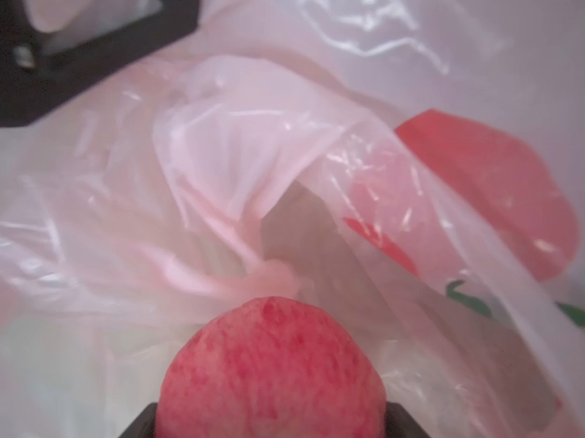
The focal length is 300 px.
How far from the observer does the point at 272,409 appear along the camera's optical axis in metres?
0.073

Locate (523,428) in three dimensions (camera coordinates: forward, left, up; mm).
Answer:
(134, -101, -86)

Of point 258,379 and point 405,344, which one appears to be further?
point 405,344

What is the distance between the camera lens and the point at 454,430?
0.464ft

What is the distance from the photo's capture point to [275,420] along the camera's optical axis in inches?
2.85

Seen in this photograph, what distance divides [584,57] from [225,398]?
18.6 centimetres

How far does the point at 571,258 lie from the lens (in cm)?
13.3

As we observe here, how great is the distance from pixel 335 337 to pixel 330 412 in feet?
0.062

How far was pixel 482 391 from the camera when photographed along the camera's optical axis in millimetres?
139

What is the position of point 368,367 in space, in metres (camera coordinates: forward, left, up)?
(0.089, -0.022, -0.041)

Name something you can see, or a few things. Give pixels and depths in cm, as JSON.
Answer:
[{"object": "red apple", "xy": [268, 377], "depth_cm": 7.5}]

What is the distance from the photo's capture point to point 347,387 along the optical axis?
7.9 cm

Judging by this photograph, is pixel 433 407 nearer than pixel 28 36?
No

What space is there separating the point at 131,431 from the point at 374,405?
0.216 feet

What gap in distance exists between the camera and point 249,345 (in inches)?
3.14

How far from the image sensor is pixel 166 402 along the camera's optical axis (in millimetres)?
77

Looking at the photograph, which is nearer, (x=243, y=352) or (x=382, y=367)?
(x=243, y=352)

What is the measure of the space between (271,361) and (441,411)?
0.114 m
